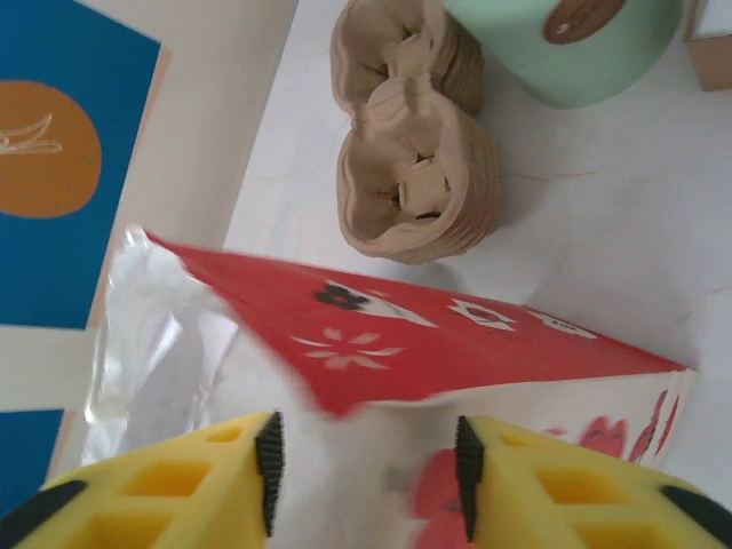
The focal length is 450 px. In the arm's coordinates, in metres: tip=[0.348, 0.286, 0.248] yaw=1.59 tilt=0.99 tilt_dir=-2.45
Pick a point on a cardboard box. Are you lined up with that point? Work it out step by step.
Cardboard box: pixel (710, 52)
Spot straight below the gripper: (370, 435)
Offset right in the image ≈ 0.060 m
Offset up in the image ≈ 0.177 m
Image right, in the arm's axes = (cos(yaw), sin(yaw)) = (cos(1.59), sin(1.59)) = (-0.019, 1.000)
Image up, in the arm's axes = (-sin(yaw), cos(yaw)) = (-1.000, -0.019)
Move = offset right × image right + offset up × image up = 0.060 × (-0.019, 1.000) + 0.177 × (-1.000, -0.019) = (-0.178, 0.057) m
New position = tip + move = (0.348, 0.286) + (-0.178, 0.057) = (0.170, 0.343) m
Length of the move = √((-0.178)² + 0.057²) = 0.187 m
Lined up (within 0.02 m)? 0.187 ≥ 0.02, so no
